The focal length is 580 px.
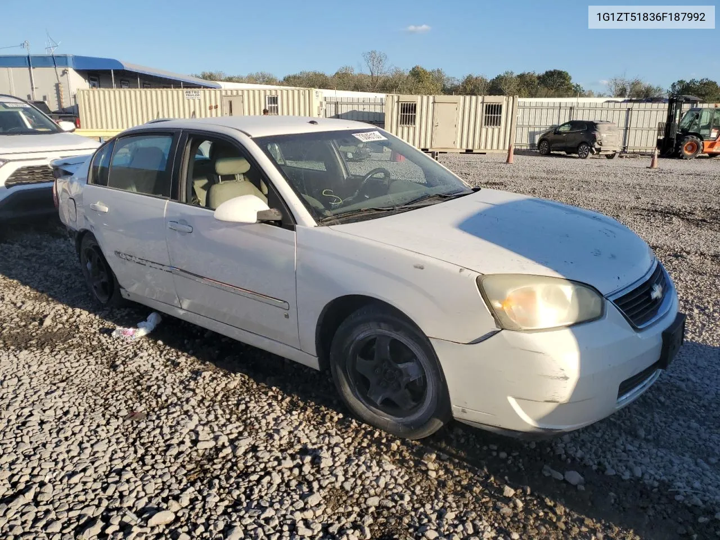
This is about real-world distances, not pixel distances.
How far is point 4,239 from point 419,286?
7.13 meters

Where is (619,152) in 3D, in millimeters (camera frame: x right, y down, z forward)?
(12492, -5671, 28047)

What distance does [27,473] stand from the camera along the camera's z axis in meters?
2.85

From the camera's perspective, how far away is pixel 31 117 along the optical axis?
29.3 feet

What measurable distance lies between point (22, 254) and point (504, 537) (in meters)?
6.73

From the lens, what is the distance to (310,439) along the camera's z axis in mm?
3145

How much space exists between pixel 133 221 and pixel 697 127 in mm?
25568

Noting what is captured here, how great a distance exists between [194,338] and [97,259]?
49.9 inches

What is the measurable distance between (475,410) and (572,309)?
65cm

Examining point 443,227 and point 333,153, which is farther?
point 333,153

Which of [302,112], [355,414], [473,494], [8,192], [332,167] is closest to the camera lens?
[473,494]

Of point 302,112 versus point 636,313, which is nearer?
point 636,313

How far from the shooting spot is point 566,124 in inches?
997

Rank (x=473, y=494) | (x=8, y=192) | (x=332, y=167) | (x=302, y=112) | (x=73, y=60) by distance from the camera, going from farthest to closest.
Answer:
(x=73, y=60), (x=302, y=112), (x=8, y=192), (x=332, y=167), (x=473, y=494)

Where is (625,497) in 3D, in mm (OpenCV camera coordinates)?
(1222, 1046, 2680)

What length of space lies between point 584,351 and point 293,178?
1.94m

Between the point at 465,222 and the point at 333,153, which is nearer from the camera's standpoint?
the point at 465,222

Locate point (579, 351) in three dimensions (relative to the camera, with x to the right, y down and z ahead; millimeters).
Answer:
(957, 358, 2547)

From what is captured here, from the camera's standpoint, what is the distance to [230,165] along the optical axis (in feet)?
13.0

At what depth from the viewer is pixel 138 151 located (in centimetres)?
450

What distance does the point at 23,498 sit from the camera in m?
2.67

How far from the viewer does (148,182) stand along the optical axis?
14.1ft

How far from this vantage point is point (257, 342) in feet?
12.0
